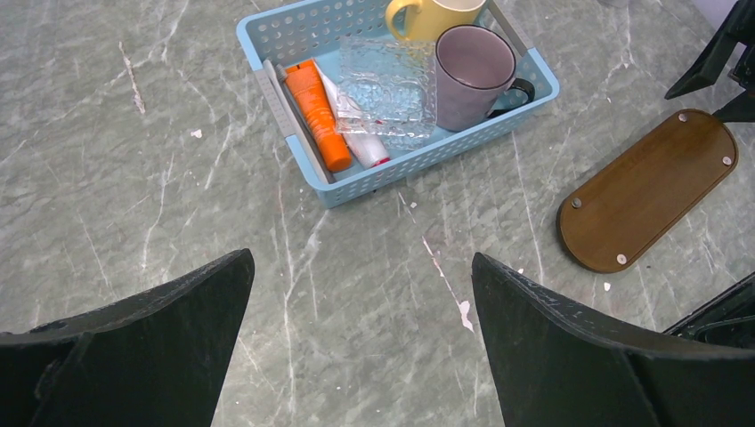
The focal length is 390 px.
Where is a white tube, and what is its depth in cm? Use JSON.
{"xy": [365, 144], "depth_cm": 42.4}
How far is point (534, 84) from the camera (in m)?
0.433
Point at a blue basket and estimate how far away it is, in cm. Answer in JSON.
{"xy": [289, 35], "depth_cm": 43.4}
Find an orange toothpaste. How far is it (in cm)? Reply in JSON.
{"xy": [303, 80], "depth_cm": 44.4}
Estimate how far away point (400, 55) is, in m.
0.436
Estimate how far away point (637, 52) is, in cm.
56.5
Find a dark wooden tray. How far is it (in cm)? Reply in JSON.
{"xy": [633, 200], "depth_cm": 45.4}
